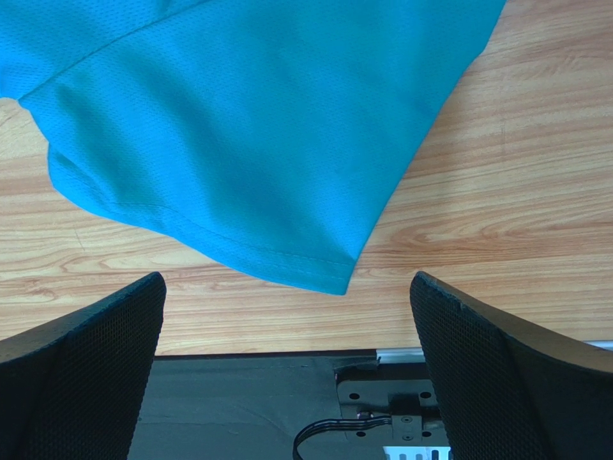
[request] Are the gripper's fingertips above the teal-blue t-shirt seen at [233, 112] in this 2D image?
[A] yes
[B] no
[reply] [B]
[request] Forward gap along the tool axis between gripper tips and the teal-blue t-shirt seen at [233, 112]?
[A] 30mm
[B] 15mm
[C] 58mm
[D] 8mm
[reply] [C]
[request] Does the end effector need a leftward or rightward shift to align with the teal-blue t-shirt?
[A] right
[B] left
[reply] [B]
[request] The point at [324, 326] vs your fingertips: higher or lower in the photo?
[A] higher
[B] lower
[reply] [B]
